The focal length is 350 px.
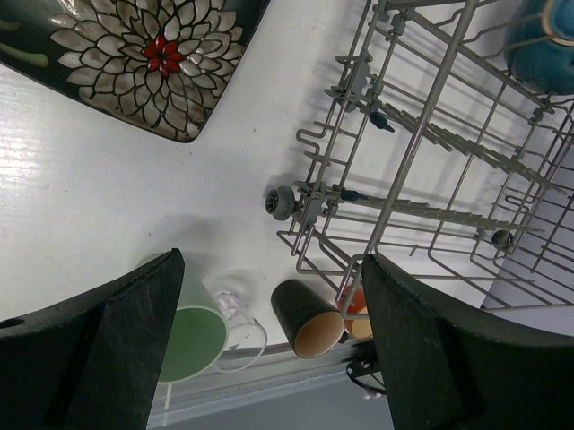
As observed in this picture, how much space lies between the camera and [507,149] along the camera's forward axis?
52.3cm

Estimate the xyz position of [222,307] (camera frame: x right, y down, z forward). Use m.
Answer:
(-0.074, 0.106, 0.413)

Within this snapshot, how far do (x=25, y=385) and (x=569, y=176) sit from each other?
79.6cm

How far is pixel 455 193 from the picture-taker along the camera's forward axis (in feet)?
1.699

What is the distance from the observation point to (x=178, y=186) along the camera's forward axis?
33.1 centimetres

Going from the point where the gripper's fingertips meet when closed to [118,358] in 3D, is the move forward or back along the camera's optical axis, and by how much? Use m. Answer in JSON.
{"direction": "back", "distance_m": 0.055}

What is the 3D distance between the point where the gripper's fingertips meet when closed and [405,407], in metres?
0.075

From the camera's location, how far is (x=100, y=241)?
31.8cm

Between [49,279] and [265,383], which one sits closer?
[49,279]

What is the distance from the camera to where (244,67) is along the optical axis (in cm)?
31.3

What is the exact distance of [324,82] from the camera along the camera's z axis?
0.356 metres

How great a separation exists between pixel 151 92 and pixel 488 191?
1.731 feet

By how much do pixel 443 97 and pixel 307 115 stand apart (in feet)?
0.624

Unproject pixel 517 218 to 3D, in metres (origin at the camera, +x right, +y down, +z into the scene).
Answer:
(0.431, 0.002, 0.645)

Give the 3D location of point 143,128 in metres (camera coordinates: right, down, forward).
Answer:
(-0.111, -0.069, 0.273)

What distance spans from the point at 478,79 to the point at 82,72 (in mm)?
443

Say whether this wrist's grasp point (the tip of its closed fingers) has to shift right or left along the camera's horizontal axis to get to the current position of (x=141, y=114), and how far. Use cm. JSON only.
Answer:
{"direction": "left", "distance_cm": 10.7}

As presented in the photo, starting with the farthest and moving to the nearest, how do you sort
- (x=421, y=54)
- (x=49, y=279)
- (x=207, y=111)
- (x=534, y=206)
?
(x=534, y=206), (x=421, y=54), (x=49, y=279), (x=207, y=111)

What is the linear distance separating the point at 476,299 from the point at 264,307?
49.6 cm

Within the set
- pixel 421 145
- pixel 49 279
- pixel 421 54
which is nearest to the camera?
pixel 49 279

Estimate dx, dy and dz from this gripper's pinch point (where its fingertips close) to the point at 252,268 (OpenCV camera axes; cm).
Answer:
(-3.3, 4.2, 26.2)

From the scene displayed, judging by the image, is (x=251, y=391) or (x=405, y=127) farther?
(x=251, y=391)

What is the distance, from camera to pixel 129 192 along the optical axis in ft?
1.023

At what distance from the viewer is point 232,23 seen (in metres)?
0.281

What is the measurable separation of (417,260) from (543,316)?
0.348 meters

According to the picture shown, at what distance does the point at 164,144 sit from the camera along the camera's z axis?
0.309m

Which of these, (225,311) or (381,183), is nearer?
(225,311)
